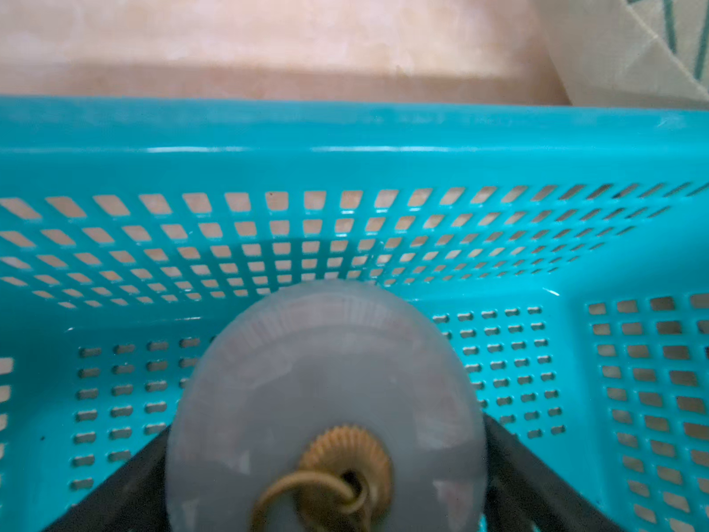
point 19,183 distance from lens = 6.1cm
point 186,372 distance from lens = 14.3cm
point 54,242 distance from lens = 8.2cm
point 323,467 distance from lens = 6.1cm
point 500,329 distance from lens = 18.4cm
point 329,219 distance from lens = 9.5cm
